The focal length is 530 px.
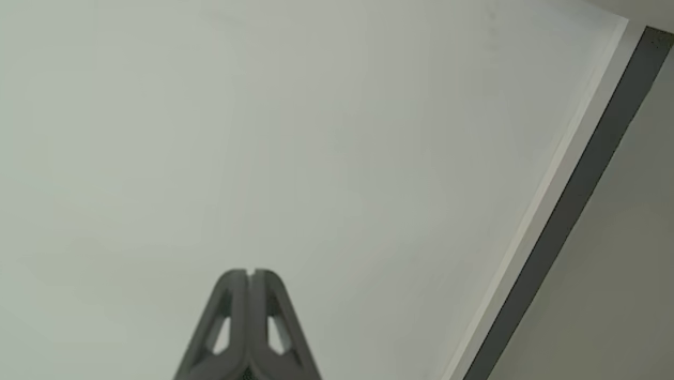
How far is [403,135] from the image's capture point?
618 mm

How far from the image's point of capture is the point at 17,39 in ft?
1.589

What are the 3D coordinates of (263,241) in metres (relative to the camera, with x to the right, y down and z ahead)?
(-0.092, 0.063, 0.639)

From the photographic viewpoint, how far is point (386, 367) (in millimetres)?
777

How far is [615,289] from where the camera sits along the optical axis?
646 millimetres

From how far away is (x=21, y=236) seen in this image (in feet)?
1.862

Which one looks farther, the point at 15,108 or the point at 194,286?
the point at 194,286

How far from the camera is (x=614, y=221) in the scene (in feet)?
2.184

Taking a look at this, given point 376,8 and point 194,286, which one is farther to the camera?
point 194,286

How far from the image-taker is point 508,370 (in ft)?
2.584

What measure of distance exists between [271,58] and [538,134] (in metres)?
0.326

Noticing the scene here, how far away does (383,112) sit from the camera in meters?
0.601

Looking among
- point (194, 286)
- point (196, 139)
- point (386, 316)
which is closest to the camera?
point (196, 139)

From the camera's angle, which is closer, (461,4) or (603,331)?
(461,4)

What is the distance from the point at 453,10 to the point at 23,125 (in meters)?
0.460

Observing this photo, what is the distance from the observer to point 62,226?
0.573 metres

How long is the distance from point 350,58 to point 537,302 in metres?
0.441

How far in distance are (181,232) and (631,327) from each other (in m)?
0.524

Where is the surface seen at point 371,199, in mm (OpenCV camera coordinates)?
(39, 12, 645)

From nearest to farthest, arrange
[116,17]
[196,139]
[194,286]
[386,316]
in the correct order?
[116,17], [196,139], [194,286], [386,316]

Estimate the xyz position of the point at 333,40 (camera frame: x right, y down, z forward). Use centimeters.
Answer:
(-0.7, -15.1, 55.5)

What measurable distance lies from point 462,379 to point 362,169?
39.4cm

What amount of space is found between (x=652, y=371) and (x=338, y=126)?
423 mm
